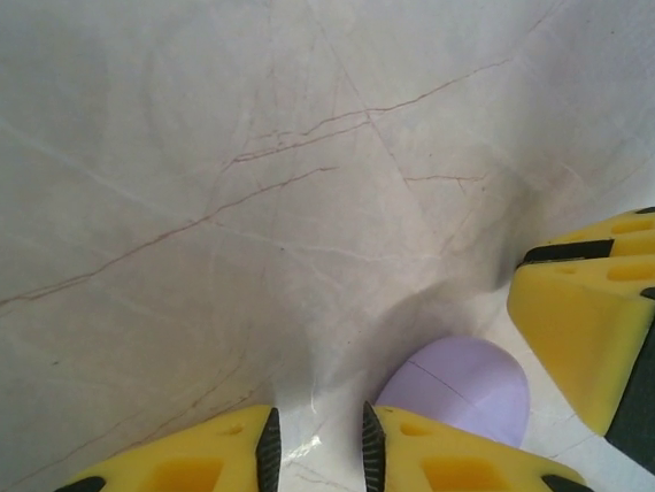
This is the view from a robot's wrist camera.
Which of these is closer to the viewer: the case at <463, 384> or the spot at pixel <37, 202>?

The spot at pixel <37, 202>.

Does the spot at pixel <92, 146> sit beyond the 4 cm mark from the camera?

Yes.

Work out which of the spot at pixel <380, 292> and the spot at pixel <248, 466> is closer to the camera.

The spot at pixel <248, 466>.

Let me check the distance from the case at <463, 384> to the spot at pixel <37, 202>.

About 8.7 cm.

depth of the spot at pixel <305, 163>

About 8.2 cm.

